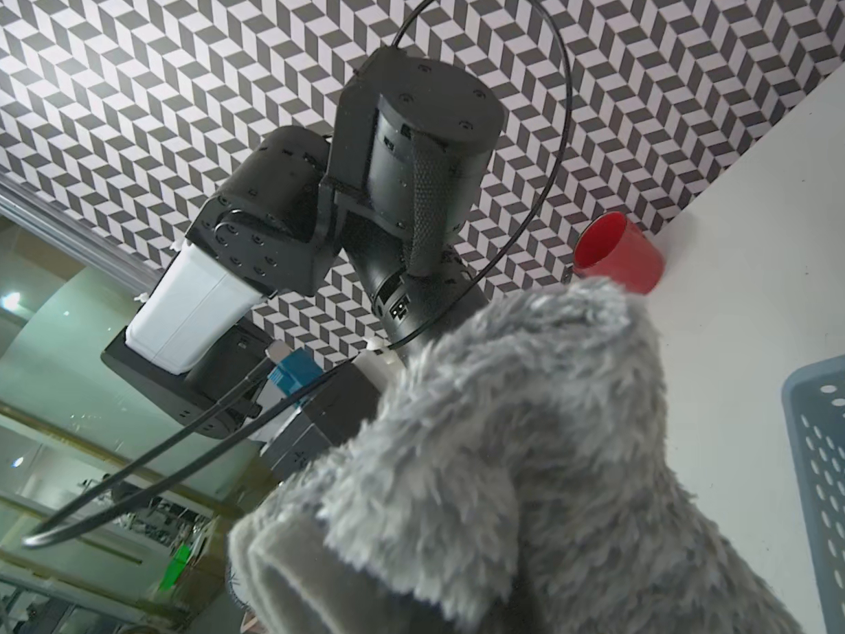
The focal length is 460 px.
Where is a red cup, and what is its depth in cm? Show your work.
Pixel: (619, 251)
Edges: (580, 238), (665, 263)
Apparent size = √((665 - 580)² + (263 - 238)²) = 89 px
True size ≈ 11.2 cm
Depth = focal length · true size / apparent size = 460 · 11.2 / 89 = 57.9 cm
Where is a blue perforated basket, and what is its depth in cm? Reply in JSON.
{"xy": [836, 437], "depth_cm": 32.2}
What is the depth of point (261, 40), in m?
0.545
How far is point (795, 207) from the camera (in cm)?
47.0
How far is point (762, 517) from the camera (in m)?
0.342
